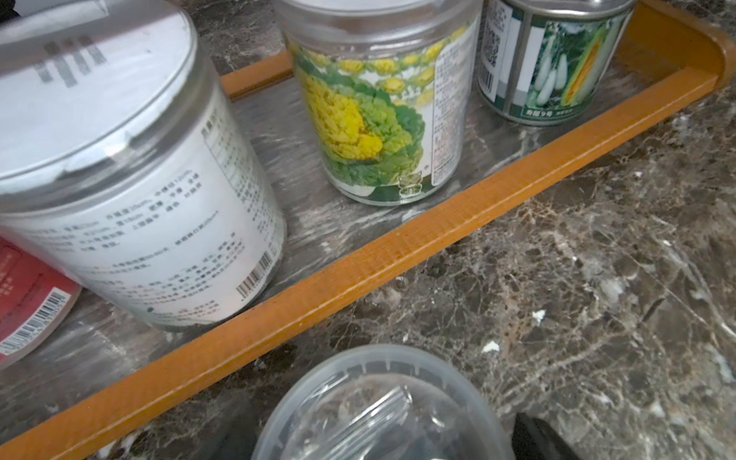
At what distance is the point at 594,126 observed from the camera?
19.8 cm

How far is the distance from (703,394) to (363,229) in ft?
0.557

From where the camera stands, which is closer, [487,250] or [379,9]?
[379,9]

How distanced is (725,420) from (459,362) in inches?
4.26

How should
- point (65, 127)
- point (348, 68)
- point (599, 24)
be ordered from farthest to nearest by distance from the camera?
point (599, 24)
point (348, 68)
point (65, 127)

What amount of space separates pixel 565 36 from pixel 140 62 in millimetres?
176

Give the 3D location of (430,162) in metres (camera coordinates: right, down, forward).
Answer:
(0.031, -0.030, 0.173)

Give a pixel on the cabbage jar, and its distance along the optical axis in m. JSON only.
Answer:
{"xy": [377, 81], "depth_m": 0.133}

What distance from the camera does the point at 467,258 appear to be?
19.2cm

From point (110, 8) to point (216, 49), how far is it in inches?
8.33

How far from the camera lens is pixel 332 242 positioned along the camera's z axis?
204 millimetres

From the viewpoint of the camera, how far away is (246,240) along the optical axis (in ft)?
0.508

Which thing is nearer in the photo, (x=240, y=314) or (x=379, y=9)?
(x=379, y=9)

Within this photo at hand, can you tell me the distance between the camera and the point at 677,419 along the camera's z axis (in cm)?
14.3

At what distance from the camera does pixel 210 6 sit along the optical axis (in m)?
0.362

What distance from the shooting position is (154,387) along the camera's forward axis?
156mm

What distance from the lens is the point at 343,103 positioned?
0.145 m

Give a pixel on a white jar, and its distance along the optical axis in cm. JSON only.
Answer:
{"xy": [102, 167], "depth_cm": 9.9}

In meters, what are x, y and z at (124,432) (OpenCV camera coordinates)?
(-0.098, 0.077, 0.154)

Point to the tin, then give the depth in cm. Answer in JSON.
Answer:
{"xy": [558, 25], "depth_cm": 16.6}
